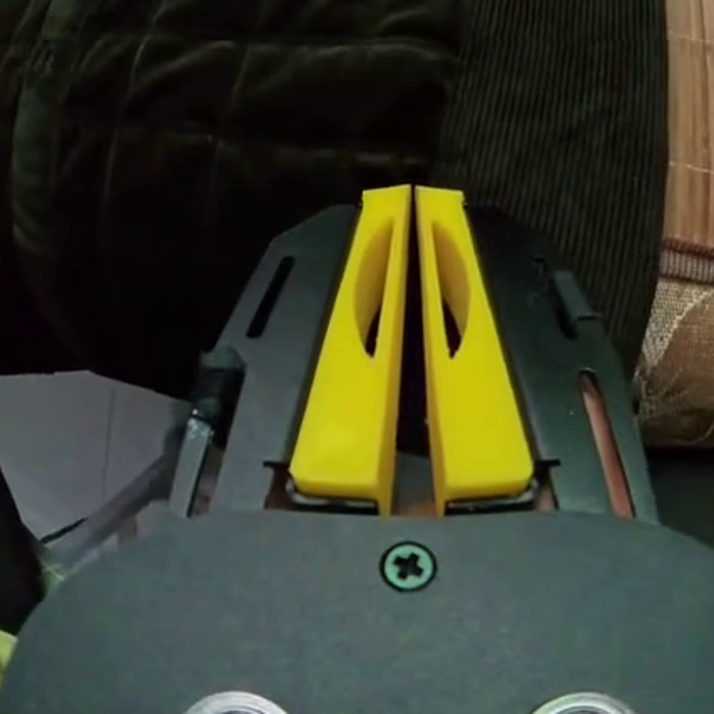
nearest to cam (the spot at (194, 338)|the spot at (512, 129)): spot at (512, 129)
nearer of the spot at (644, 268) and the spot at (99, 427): spot at (644, 268)
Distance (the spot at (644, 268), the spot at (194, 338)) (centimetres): 22.8
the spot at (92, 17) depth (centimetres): 20.1
